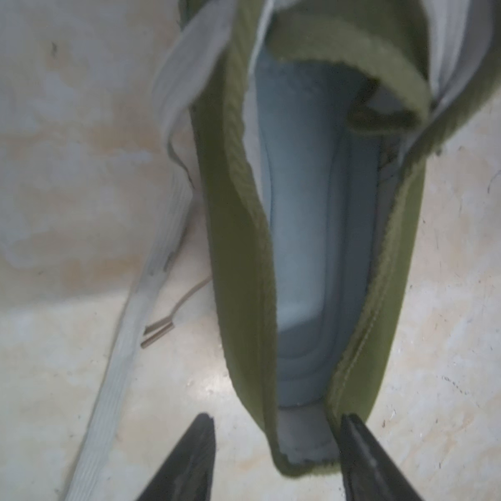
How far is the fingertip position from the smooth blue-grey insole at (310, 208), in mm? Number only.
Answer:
86
